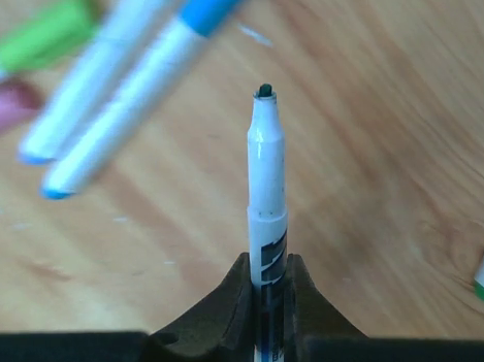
Roughly how long would you say the green pen cap @ (x=64, y=24) is? [inches] Leave out the unit. 1.6
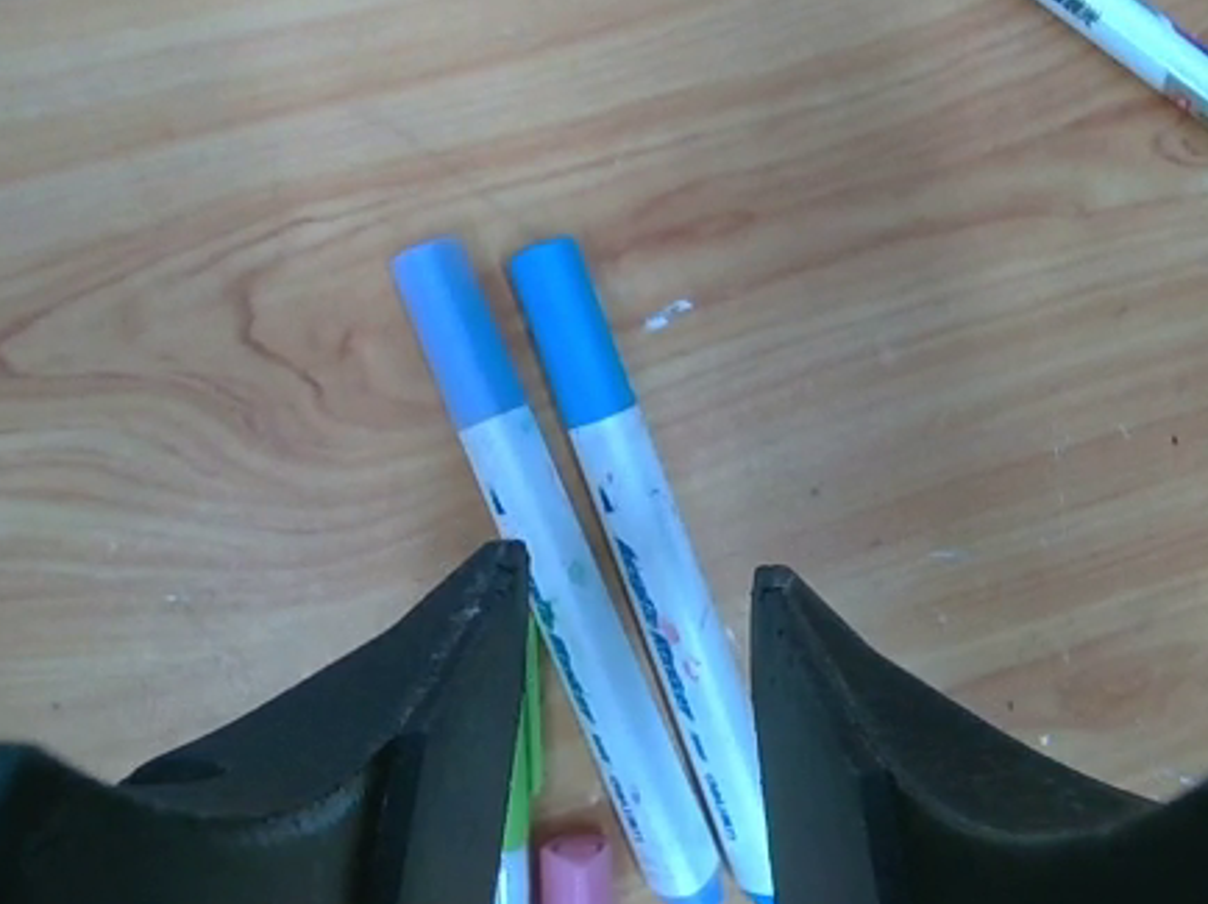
Roughly how long would you say the blue cap @ (x=435, y=273) is? [inches] Leave out the unit. 1.2
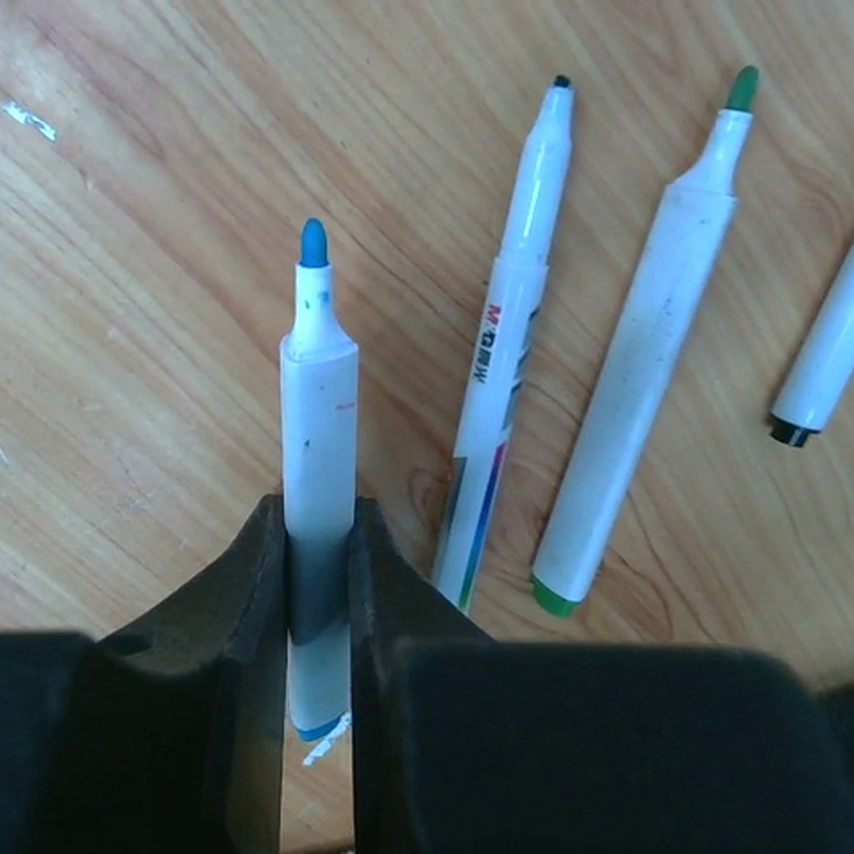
Roughly how long would you say the pen @ (x=694, y=213) is? [inches] Leave out the unit. 4.4
